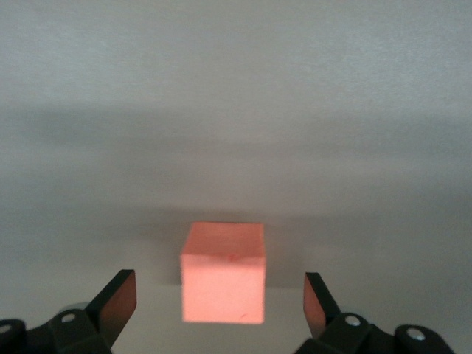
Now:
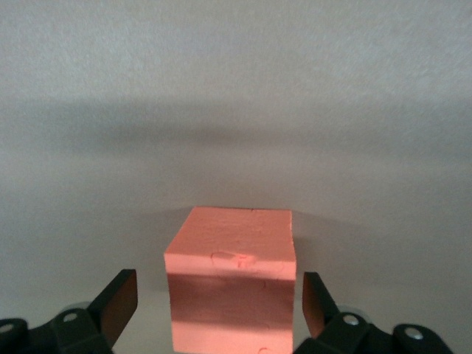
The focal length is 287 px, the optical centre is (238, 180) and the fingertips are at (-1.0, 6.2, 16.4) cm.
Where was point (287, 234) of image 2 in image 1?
[259, 240]
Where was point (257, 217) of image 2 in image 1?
[239, 229]
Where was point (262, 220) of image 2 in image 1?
[242, 230]
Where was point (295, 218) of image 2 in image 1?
[265, 229]
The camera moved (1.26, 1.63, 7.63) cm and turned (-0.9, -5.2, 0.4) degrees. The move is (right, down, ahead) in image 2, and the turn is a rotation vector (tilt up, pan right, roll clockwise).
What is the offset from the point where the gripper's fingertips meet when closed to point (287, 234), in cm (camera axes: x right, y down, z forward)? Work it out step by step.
Match in image 1: (259, 240)
Lens distortion: small
With the camera's turn undone = (259, 240) rotated by (0.9, 5.2, -0.4) degrees = (286, 236)
Parallax in y = 236 - 234 = 2 px, too small to triangulate
Depth ≈ 14.7 cm
Right of the camera = (x - centre x) * depth / focal length = (287 - 238) * 14.7 / 287 = 2.5 cm
Down from the camera = (y - centre y) * depth / focal length = (234 - 180) * 14.7 / 287 = 2.8 cm
From the fingertips = (right, down, depth) - fingertips = (2.5, 2.8, 14.7) - (-1.0, 6.2, 16.4) = (3.5, -3.4, -1.7) cm
Would closing now pinch that exact spot? no
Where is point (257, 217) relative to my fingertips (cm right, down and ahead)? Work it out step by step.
Match in image 1: (239, 229)
Lens distortion: small
With the camera's turn undone = (239, 229) rotated by (0.9, 5.2, -0.4) degrees = (265, 224)
Parallax in x = 265 - 257 = 8 px, too small to triangulate
Depth ≈ 16.7 cm
Right of the camera = (x - centre x) * depth / focal length = (257 - 238) * 16.7 / 287 = 1.1 cm
Down from the camera = (y - centre y) * depth / focal length = (217 - 180) * 16.7 / 287 = 2.2 cm
From the fingertips = (right, down, depth) - fingertips = (1.1, 2.2, 16.7) - (-1.0, 6.2, 16.4) = (2.1, -4.0, 0.3) cm
Would closing now pinch that exact spot? no
